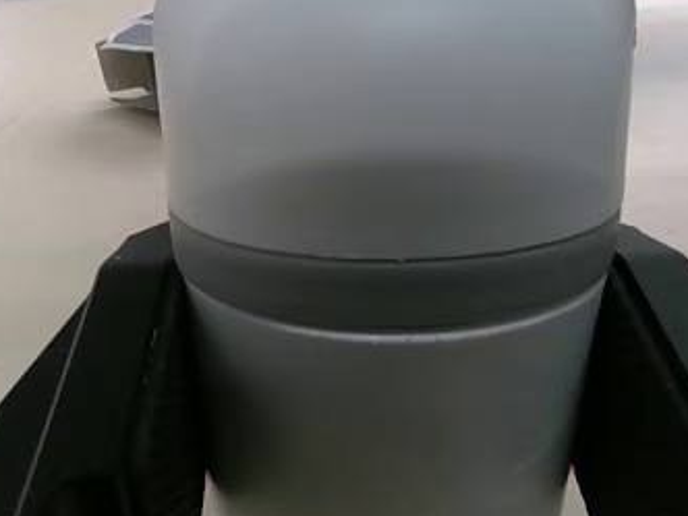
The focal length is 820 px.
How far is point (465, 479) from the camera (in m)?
0.073
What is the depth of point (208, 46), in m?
0.065
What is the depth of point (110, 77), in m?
0.355
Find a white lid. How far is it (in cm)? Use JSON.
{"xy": [396, 5], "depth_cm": 6.1}
